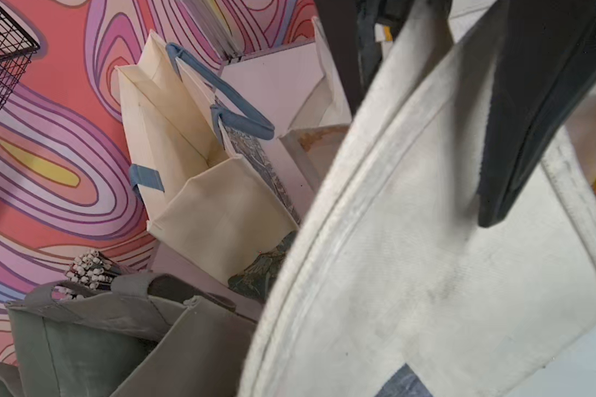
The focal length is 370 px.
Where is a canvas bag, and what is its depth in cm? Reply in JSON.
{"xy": [219, 216], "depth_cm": 39.9}
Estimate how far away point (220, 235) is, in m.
0.417
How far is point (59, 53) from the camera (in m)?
0.594
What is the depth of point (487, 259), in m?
0.148
